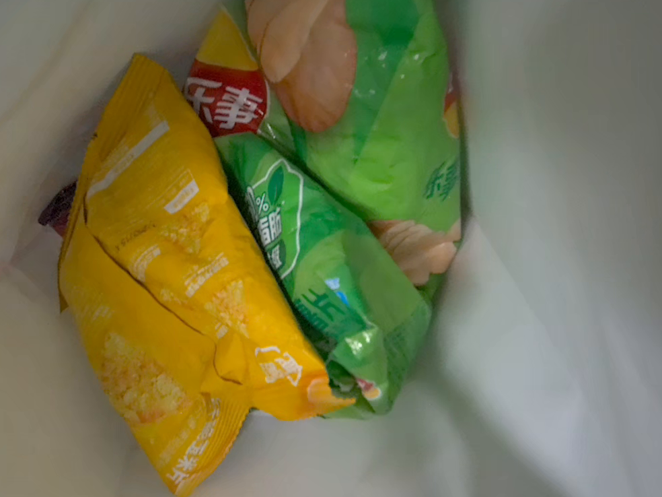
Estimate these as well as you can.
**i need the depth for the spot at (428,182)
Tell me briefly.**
The camera depth at the spot at (428,182) is 156 mm.

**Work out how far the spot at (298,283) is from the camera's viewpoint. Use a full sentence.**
The spot at (298,283) appears at a camera distance of 141 mm.

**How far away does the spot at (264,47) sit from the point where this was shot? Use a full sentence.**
The distance from the camera to the spot at (264,47) is 148 mm.

